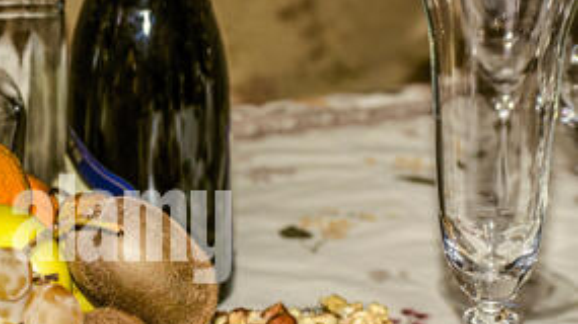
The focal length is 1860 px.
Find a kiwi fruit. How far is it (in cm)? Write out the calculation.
Pixel: (138, 264)
Opposite edges: (63, 205), (211, 318)
Size in pixels = √((211 - 63)² + (318 - 205)²) = 186 px
Real size ≈ 7.5 cm
Depth = focal length × real size / size in pixels = 1860 × 7.5 / 186 = 75.0 cm
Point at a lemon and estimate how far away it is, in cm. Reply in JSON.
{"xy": [3, 233], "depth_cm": 77.2}
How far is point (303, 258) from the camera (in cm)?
102.7
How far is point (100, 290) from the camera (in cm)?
75.6
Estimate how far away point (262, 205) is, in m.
1.112
